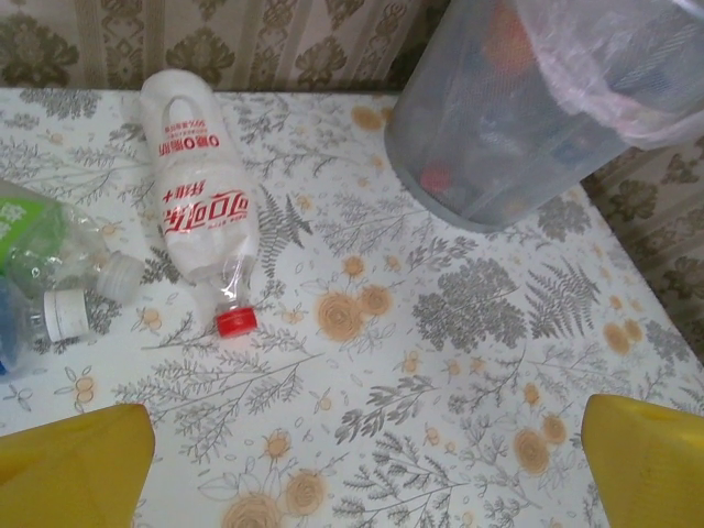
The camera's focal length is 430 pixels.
Does a band rising from the image's bottom edge touch the white bottle @ (x=204, y=187) before it touches the red cap @ (x=238, y=321)?
no
If the gripper moved sideways into the white bottle @ (x=204, y=187), which side of the gripper, right or left, would lead into the contact, as the camera sees it?
left
